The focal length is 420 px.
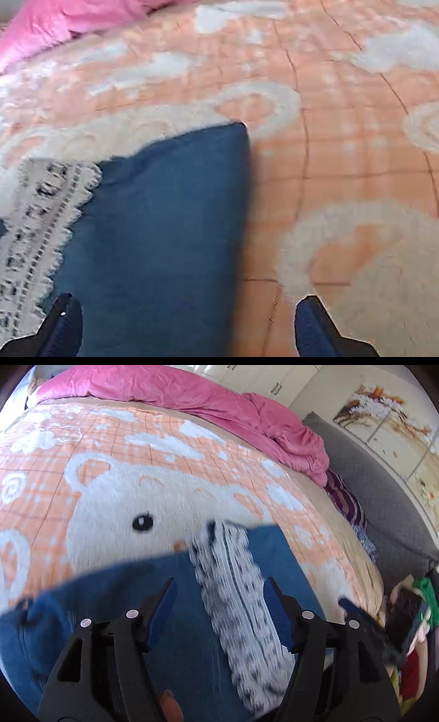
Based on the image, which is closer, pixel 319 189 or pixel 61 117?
pixel 319 189

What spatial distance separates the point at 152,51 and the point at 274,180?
396mm

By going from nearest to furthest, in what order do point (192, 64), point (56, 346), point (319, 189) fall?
1. point (56, 346)
2. point (319, 189)
3. point (192, 64)

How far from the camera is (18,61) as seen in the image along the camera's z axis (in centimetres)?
101.4

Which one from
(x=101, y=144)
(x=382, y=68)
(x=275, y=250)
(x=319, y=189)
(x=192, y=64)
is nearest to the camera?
(x=275, y=250)

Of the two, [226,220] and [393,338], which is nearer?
[393,338]

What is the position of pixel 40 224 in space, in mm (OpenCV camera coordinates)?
(-114, 29, 245)

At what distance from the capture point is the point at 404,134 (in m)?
0.245

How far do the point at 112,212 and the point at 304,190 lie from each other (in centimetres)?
11.4

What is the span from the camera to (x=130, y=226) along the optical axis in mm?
228

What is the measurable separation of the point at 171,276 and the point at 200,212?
0.130ft

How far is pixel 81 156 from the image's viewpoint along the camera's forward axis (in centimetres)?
38.4

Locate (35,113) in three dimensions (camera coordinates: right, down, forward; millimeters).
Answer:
(-262, -96, 547)

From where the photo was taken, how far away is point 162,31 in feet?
2.076

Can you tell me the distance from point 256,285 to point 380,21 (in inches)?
13.49

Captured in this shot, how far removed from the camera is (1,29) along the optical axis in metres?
1.703

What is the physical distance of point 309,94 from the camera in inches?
12.74

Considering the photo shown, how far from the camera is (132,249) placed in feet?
0.702

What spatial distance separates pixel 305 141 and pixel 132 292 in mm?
152

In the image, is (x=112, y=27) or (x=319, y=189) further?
(x=112, y=27)

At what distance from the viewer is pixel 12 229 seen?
0.250 meters

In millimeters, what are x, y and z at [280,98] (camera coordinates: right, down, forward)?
(50, -66, 333)

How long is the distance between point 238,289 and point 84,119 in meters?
0.339
